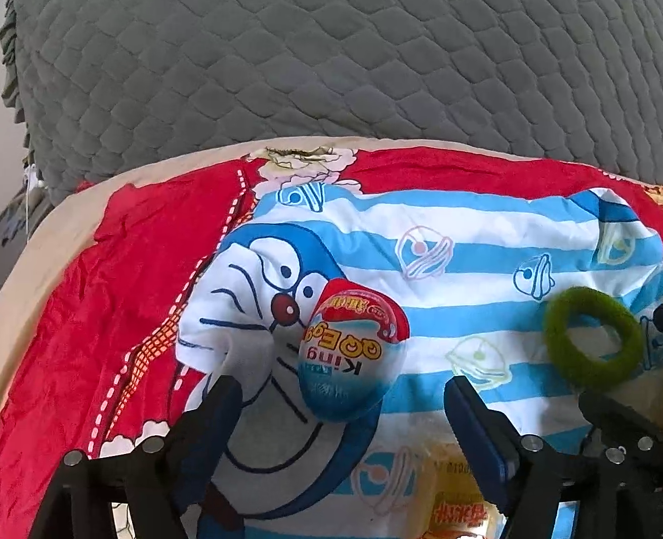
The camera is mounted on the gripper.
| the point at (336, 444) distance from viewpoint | 14.0 cm |
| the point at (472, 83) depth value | 32.4 cm |
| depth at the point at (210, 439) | 7.6 cm |
